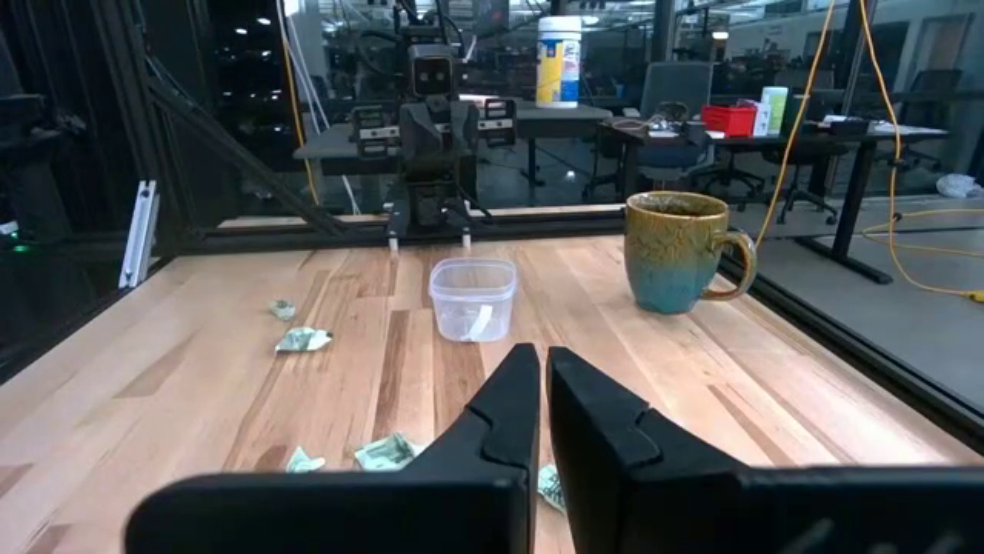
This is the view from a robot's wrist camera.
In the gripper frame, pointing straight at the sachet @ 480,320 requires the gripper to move down.
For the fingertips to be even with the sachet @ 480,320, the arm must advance 32 centimeters.
